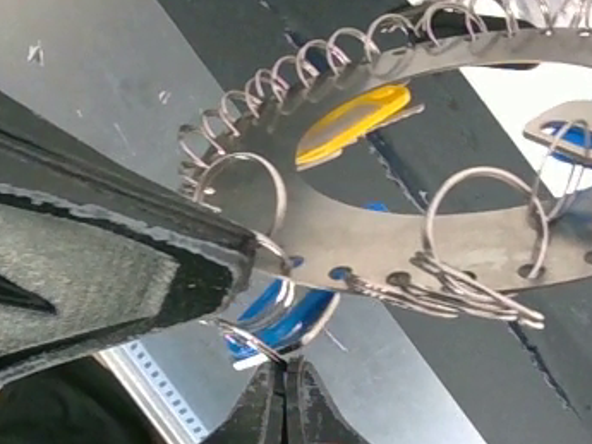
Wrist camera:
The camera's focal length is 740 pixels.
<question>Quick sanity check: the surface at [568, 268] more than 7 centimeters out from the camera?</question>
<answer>yes</answer>
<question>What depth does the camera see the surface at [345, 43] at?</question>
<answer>Its depth is about 32.1 centimeters.</answer>
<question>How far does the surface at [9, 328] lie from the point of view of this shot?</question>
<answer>It's 13.5 centimeters away.</answer>
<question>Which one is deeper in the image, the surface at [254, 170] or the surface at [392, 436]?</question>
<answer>That would be the surface at [392, 436].</answer>
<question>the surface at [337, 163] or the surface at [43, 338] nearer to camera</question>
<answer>The surface at [43, 338] is nearer.</answer>
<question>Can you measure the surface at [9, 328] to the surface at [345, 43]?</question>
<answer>The distance is about 22.1 centimeters.</answer>
